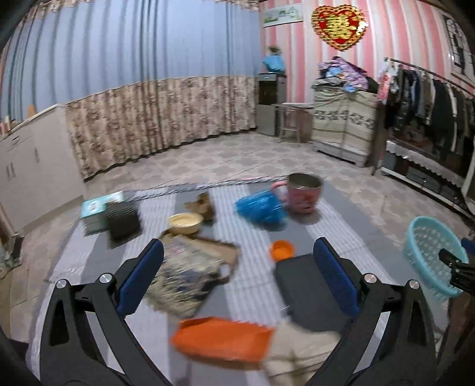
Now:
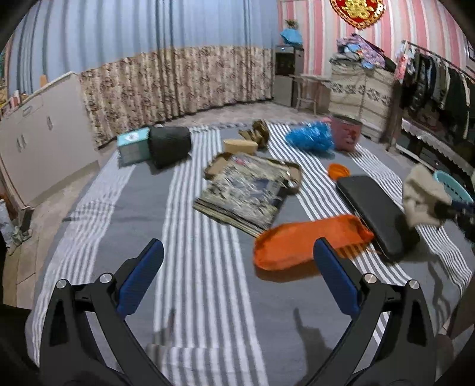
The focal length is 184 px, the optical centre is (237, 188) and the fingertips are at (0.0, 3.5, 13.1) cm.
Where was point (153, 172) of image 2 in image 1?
[111, 244]
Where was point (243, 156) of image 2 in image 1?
[179, 242]
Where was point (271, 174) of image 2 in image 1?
[202, 264]
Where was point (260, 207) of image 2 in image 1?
[184, 300]
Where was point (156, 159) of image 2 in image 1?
[112, 233]
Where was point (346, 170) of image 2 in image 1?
[291, 247]
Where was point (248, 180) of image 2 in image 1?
[178, 272]
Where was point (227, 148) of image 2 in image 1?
[172, 227]
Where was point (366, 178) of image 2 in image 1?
[309, 258]
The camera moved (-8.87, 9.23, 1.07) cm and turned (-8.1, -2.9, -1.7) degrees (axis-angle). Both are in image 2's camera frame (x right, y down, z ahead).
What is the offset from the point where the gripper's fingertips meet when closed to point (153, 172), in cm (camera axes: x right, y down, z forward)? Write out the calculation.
Same point in image 1: (111, 244)
Lens distortion: too large to triangulate
Depth ≈ 30.1 cm
Right of the camera ≈ -14.8 cm
Down from the camera ≈ -3.0 cm
Offset = (right, down, depth) - fingertips = (-14.8, -3.0, 30.1) - (0.0, 3.5, 13.1) = (-14.8, -6.5, 17.0) cm
Between the fingers? no
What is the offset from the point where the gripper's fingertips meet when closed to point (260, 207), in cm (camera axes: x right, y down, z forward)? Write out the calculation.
Same point in image 1: (184, 300)
Lens distortion: too large to triangulate
Depth ≈ 20.9 cm
Right of the camera = (x - centre x) * depth / focal length = (260 - 237) * 20.9 / 184 = 2.6 cm
Down from the camera = (y - centre y) * depth / focal length = (207 - 188) * 20.9 / 184 = 2.2 cm
Offset = (right, down, depth) - fingertips = (2.6, 2.2, 20.9) - (0.0, 3.5, 13.1) = (2.6, -1.3, 7.8) cm
Between the fingers? no
